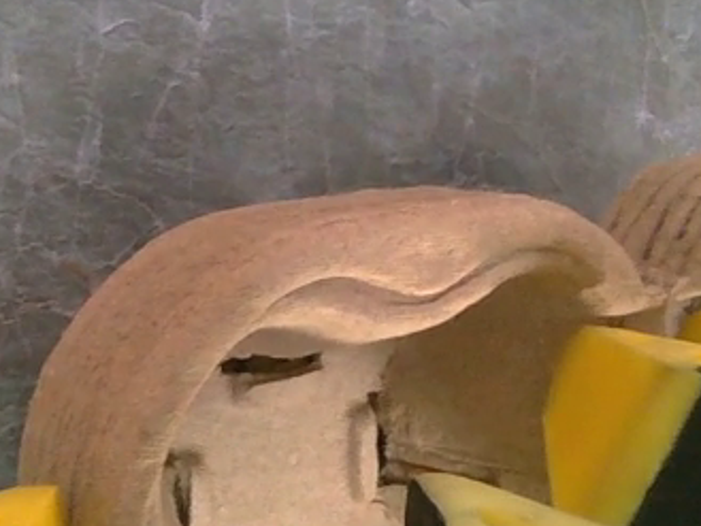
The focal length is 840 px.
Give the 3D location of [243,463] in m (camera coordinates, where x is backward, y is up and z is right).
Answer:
(-0.155, -0.037, -0.020)

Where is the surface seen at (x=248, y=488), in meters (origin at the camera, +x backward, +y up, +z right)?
(-0.156, -0.042, -0.019)

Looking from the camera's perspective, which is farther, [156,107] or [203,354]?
[156,107]

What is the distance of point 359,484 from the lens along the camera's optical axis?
0.174 meters

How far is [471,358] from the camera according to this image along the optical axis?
163 millimetres

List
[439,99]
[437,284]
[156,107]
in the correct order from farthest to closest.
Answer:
[439,99], [156,107], [437,284]

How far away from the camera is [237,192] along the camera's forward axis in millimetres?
168

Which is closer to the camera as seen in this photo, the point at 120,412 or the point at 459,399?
the point at 120,412

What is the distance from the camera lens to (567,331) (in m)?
0.148

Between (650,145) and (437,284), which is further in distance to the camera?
(650,145)

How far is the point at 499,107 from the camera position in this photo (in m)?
0.217

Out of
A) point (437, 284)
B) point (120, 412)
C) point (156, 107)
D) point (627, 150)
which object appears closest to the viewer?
point (120, 412)

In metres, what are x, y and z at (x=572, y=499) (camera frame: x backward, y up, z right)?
(-0.124, -0.033, 0.030)

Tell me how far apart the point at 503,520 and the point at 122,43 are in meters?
0.107

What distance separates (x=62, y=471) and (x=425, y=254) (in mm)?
53

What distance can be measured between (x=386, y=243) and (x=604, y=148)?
0.156m

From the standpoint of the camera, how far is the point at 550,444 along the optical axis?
138 millimetres

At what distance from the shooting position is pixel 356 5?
7.18 inches

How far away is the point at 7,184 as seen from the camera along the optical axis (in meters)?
0.137

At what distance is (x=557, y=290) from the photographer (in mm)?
144

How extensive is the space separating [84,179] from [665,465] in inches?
3.99

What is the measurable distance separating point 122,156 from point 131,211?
0.011m

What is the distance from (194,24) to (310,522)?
9.9 cm
